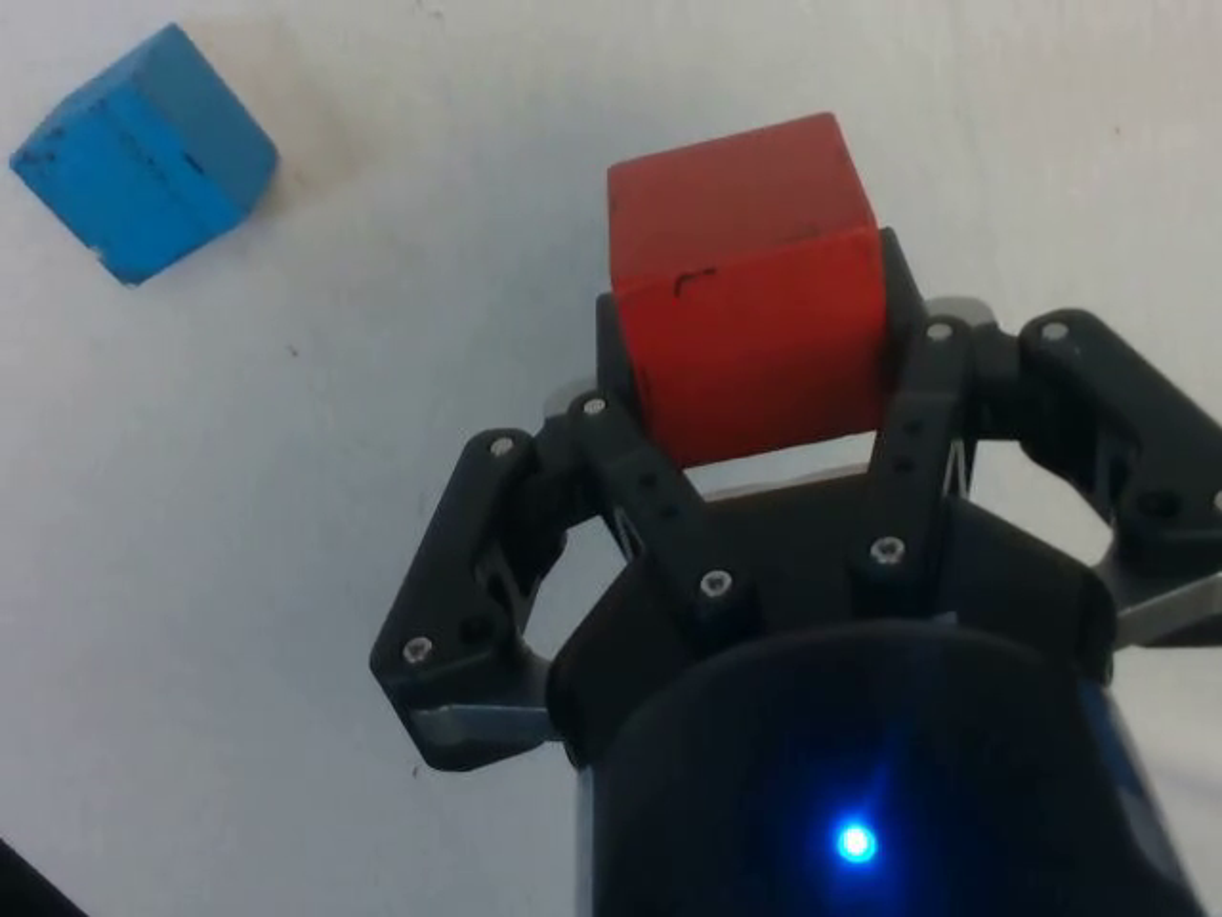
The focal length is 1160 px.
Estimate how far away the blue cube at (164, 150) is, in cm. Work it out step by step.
Physical size ≈ 6.7 cm
Edge pixels: (69, 229), (234, 93)
Apparent size = √((234 - 69)² + (229 - 93)²) = 214 px
Distance from the camera = focal length × physical size / apparent size = 1160 × 6.7 / 214 = 36.3 cm
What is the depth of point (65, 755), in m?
0.58
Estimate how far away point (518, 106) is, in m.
0.38
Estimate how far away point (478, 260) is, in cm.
41.7
